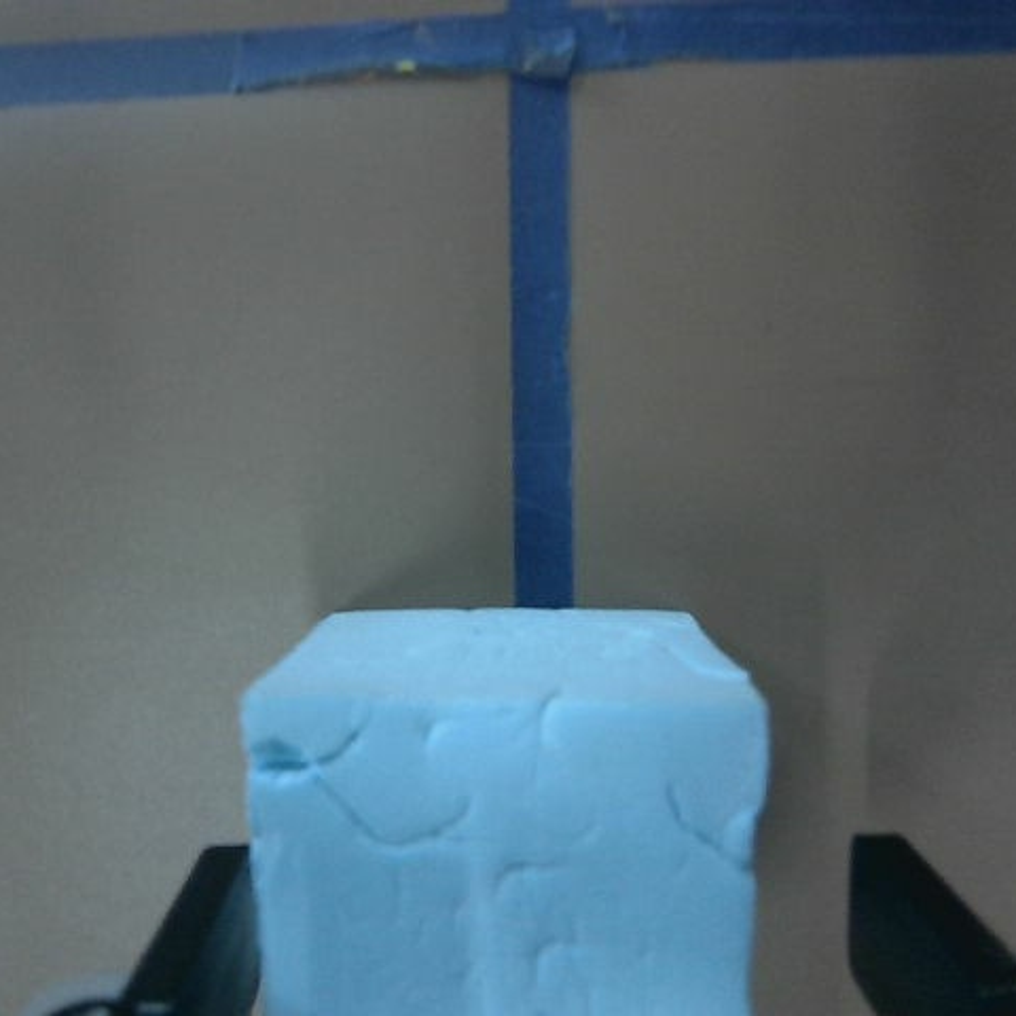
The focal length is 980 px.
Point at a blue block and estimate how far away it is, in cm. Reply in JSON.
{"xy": [504, 803], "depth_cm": 11.0}
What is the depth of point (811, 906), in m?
0.170
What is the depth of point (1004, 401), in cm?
16.0
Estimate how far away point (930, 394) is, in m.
0.161
